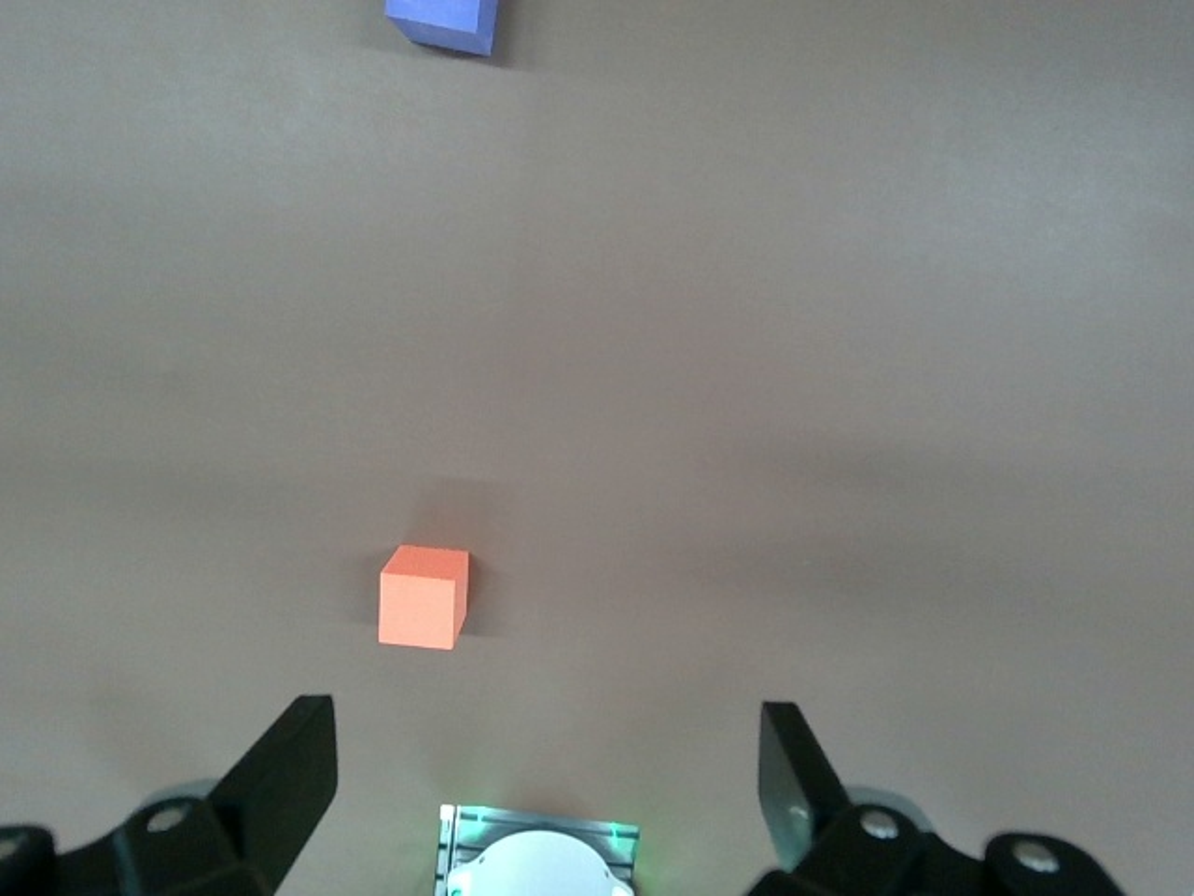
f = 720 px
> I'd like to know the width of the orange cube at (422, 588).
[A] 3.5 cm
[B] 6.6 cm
B
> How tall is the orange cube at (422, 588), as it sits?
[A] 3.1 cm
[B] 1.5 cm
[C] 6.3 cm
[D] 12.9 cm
C
